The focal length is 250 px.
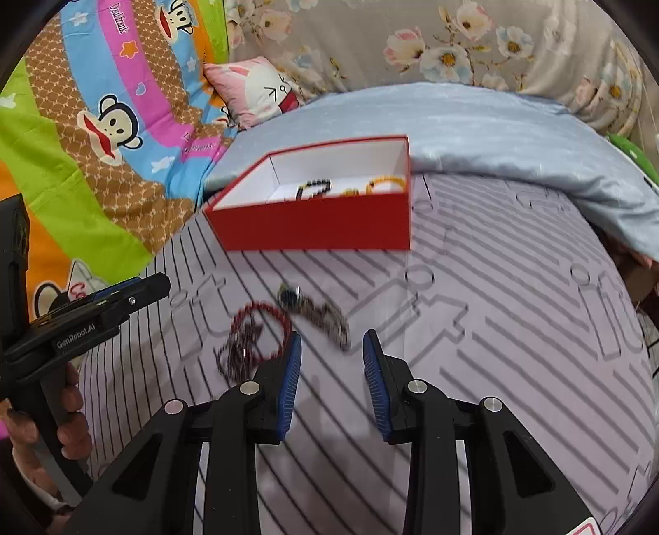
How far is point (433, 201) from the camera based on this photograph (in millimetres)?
294

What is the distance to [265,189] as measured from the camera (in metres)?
0.39

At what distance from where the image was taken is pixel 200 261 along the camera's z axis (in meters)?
0.32

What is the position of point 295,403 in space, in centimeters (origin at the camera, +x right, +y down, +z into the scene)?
(-2.5, 8.9, 16.4)

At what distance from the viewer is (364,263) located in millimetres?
245

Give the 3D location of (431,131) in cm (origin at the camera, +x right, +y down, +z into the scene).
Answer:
(19.4, -27.9, 40.4)

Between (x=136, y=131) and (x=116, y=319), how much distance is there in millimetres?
618

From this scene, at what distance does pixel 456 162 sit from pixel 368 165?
0.14 m

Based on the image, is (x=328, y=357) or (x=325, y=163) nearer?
(x=328, y=357)

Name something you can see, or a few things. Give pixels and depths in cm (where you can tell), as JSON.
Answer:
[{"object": "box", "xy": [317, 228], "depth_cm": 25.0}, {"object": "wristwatch", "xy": [313, 313], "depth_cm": 20.7}, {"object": "dark necklace", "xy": [237, 360]}, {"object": "red bead bracelet", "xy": [258, 329]}]

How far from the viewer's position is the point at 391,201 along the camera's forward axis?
0.679 feet

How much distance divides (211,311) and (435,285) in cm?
22.0

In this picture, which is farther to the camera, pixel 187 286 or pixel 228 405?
pixel 187 286

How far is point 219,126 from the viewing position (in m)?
0.65

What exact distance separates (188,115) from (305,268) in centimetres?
73.4

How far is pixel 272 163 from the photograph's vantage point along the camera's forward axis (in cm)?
40.2

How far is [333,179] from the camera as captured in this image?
393 mm

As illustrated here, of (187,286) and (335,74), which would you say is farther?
(335,74)
